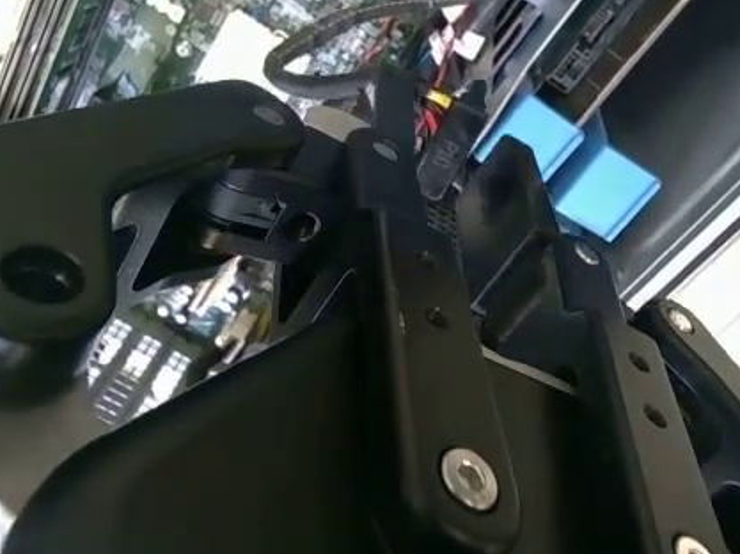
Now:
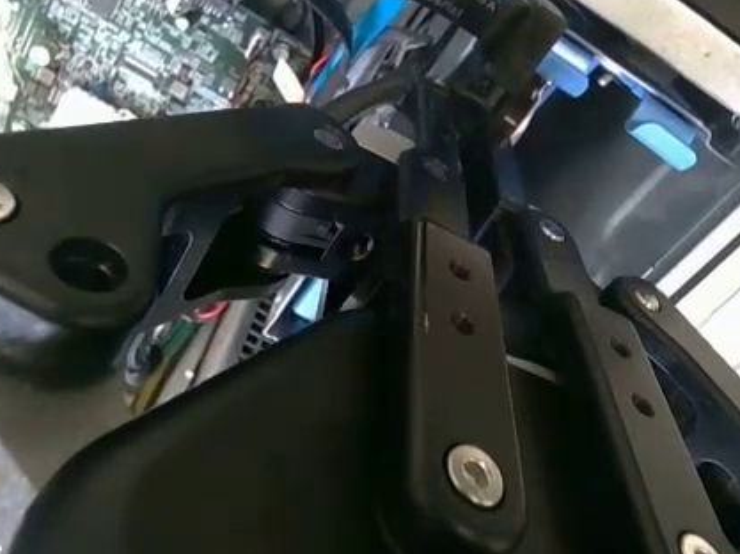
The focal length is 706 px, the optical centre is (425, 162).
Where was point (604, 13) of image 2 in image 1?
out of view
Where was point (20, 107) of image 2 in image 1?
[185, 29]
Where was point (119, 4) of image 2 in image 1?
out of view
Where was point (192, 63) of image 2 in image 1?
out of view
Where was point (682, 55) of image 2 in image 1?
out of view
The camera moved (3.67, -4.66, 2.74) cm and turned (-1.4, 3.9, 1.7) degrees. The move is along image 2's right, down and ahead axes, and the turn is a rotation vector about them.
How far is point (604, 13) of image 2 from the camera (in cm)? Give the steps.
Match in image 1: out of view, so can't triangulate
Depth ≈ 13.2 cm
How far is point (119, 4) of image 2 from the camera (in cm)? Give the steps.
Match in image 1: out of view, so can't triangulate
Depth ≈ 28.9 cm
